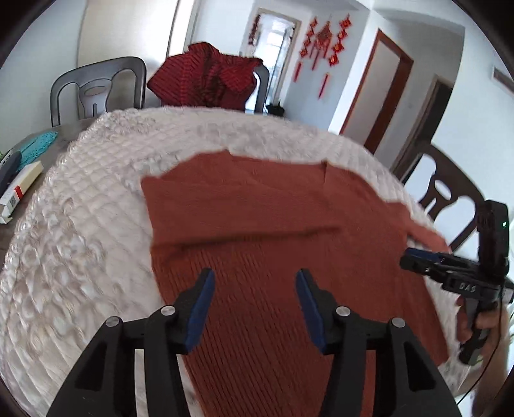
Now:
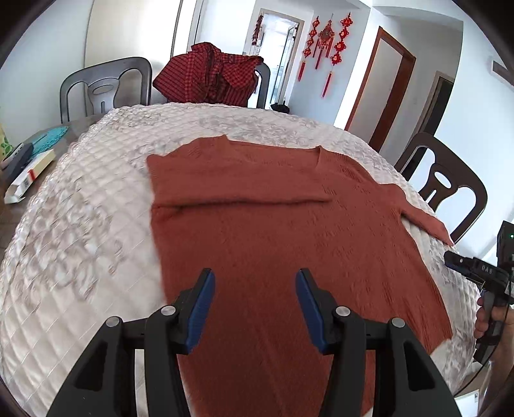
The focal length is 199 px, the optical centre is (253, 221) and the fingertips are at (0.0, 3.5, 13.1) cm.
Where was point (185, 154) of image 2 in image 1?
[184, 174]
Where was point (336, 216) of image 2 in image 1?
[347, 245]
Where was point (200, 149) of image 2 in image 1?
[201, 167]
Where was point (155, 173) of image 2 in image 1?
[152, 200]
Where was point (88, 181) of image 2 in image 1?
[78, 203]
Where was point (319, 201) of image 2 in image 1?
[329, 228]
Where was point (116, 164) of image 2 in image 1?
[108, 183]
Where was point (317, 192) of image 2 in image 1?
[325, 219]
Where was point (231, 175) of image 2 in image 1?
[235, 202]
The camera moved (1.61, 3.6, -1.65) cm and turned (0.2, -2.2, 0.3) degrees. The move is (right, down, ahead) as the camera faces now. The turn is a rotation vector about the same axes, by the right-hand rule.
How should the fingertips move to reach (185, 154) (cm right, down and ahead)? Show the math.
Match in image 1: (184, 174)
Lens distortion: too large to triangulate
Depth ≈ 24.8 cm
Right of the camera ≈ -9.3 cm
Down from the camera ≈ -9.2 cm
From the fingertips = (right, down, depth) - fingertips = (-9.3, -9.2, 24.8) - (0.0, 3.5, 13.1) = (-9.3, -12.7, 11.7) cm
Would the fingertips close on that exact spot? no
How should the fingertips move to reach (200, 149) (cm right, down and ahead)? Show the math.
Match in image 1: (201, 167)
Lens distortion: too large to triangulate
Depth ≈ 26.6 cm
Right of the camera ≈ -7.6 cm
Down from the camera ≈ -10.4 cm
From the fingertips = (right, down, depth) - fingertips = (-7.6, -10.4, 26.6) - (0.0, 3.5, 13.1) = (-7.6, -13.9, 13.5) cm
Would the fingertips close on that exact spot? no
